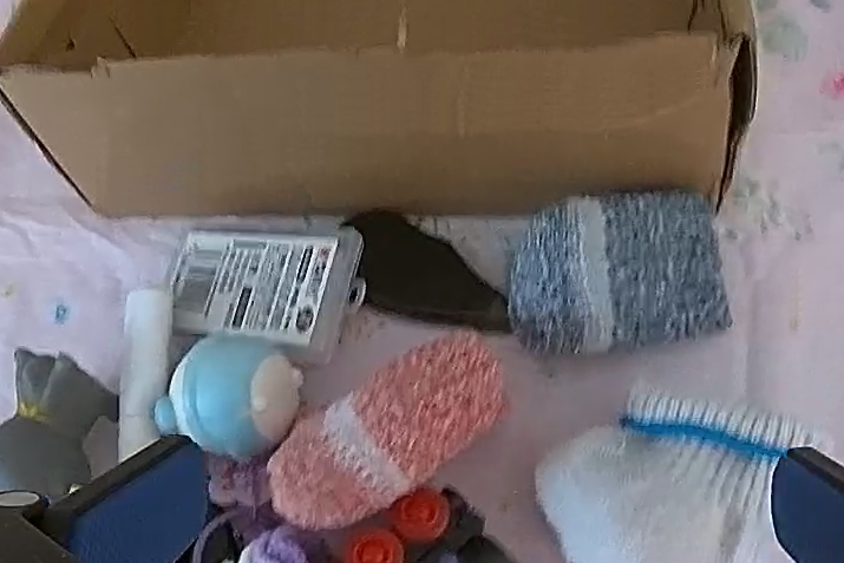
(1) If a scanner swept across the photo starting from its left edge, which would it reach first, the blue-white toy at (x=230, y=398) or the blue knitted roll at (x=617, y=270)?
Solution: the blue-white toy
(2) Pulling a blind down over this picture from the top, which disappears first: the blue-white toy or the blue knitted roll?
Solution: the blue knitted roll
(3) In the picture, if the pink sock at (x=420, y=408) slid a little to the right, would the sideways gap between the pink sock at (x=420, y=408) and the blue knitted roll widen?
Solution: no
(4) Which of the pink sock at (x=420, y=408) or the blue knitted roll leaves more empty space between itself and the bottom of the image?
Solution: the blue knitted roll
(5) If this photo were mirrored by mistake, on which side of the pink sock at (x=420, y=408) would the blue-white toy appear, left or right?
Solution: right
